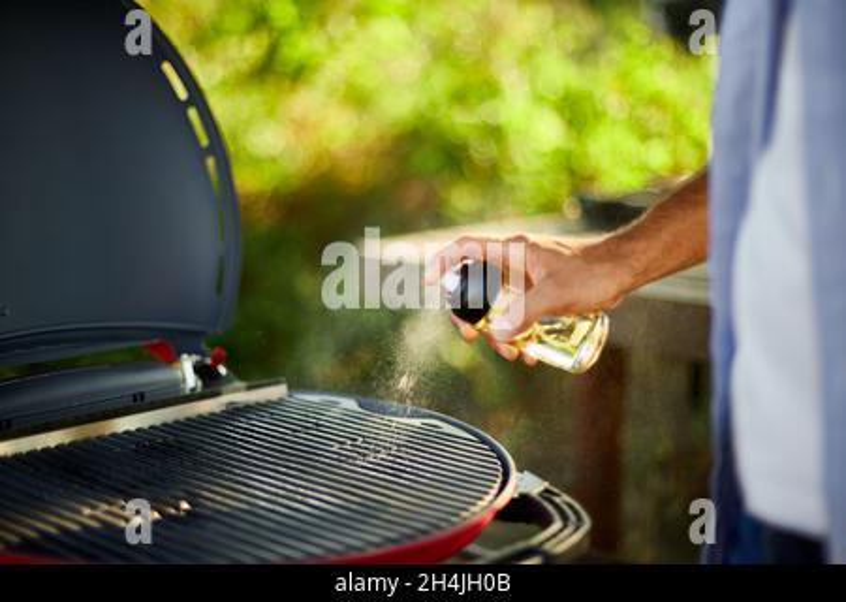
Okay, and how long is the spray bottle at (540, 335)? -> 0.5 feet
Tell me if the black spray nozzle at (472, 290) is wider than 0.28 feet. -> no
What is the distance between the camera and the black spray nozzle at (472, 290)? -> 4.7 feet
